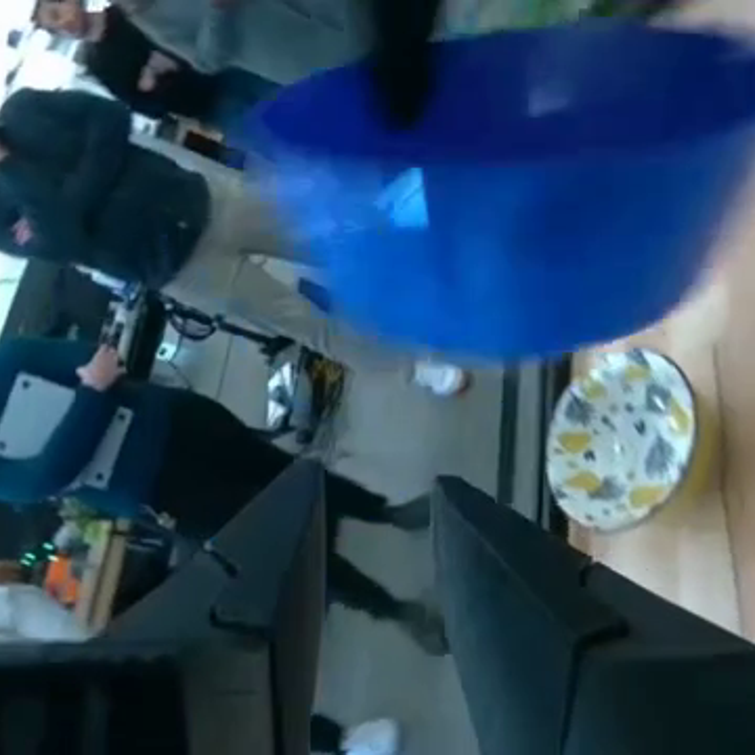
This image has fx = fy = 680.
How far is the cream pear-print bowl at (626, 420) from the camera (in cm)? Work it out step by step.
Real span ~ 11.4 cm
Edges: (621, 353), (621, 527)
Apparent span = 527 - 353 = 174 px
Depth = focal length * real span / apparent span = 680 * 11.4 / 174 = 44.6 cm
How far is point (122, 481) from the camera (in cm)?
184.4
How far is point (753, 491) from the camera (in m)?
0.39
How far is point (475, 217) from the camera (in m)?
0.14
